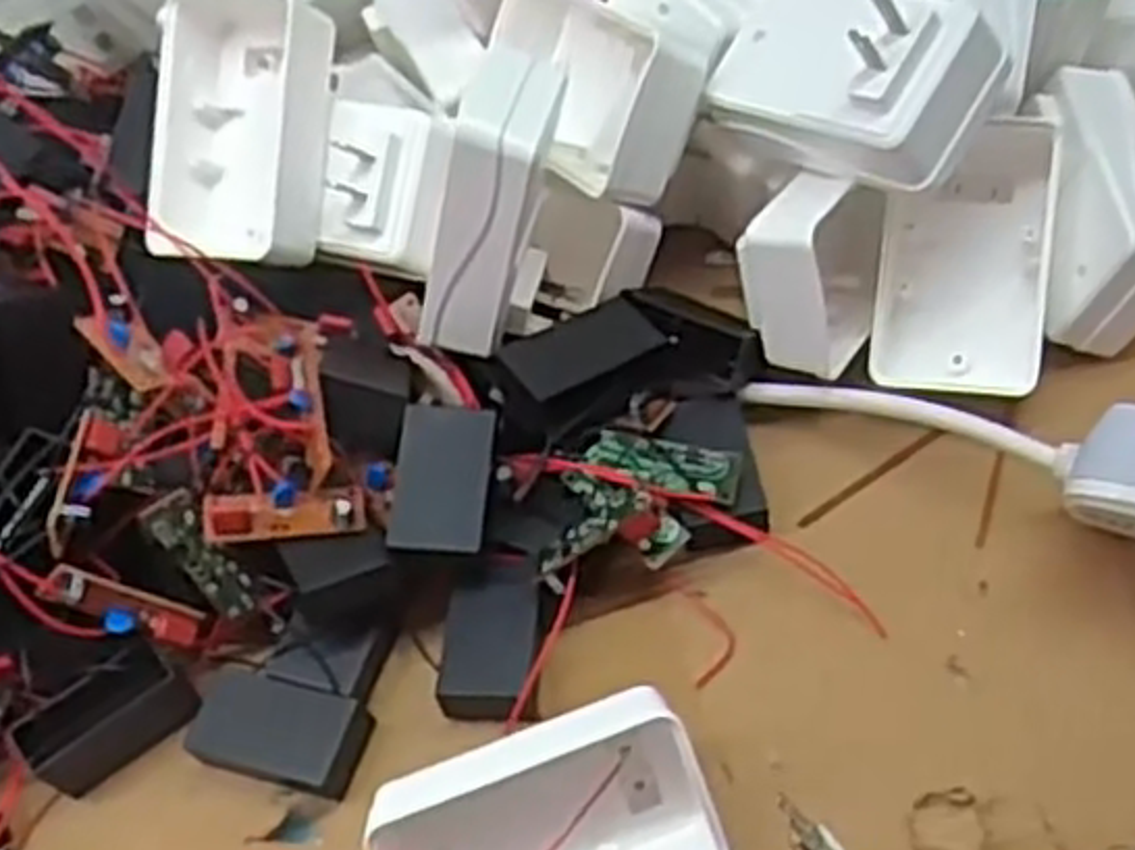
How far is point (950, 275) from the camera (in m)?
0.447
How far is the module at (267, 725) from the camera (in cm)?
42.4
